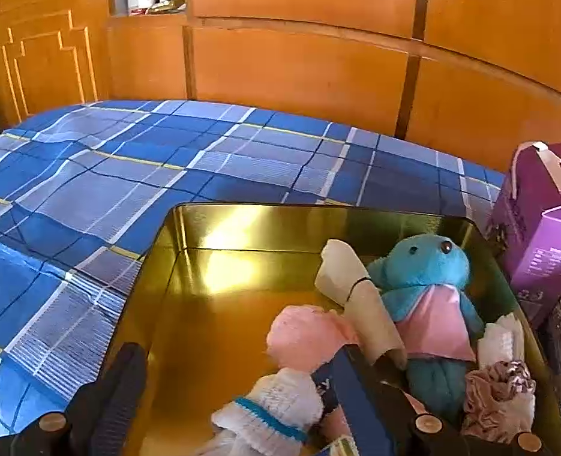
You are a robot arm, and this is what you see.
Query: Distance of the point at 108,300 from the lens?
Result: Close to 27.8 centimetres.
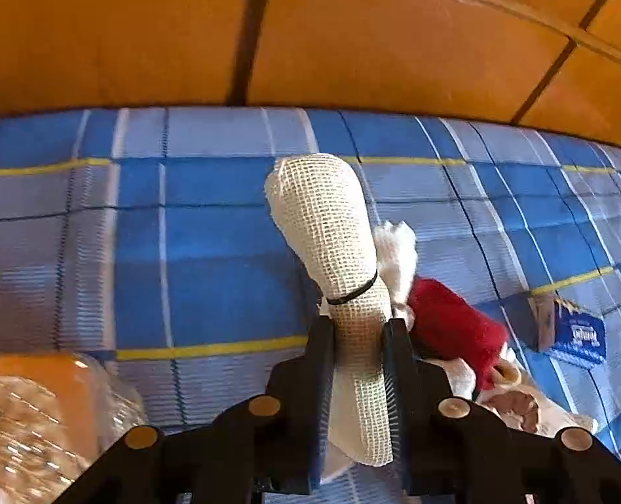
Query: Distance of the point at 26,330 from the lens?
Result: Close to 21.7 centimetres.
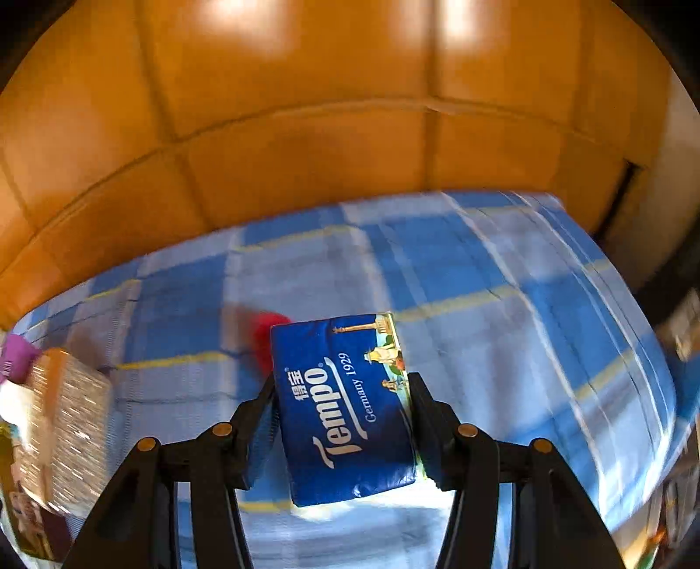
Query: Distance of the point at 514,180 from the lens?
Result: Close to 44.7 centimetres.
